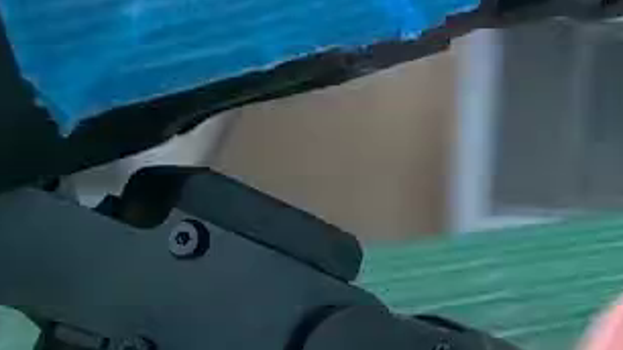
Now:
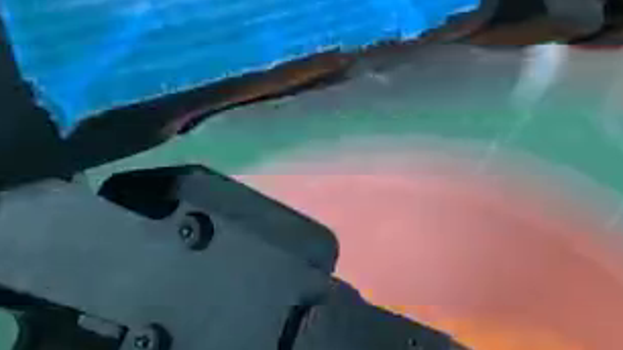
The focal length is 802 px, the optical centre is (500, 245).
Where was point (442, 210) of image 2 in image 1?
out of view
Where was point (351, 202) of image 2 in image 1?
out of view
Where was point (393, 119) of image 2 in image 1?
out of view
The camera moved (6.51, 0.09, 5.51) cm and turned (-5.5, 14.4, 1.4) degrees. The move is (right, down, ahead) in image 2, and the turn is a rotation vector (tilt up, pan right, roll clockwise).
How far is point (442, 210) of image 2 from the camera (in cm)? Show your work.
Match in image 1: out of view, so can't triangulate
Depth ≈ 30.3 cm
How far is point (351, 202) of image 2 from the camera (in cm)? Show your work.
Match in image 1: out of view, so can't triangulate
Depth ≈ 29.2 cm
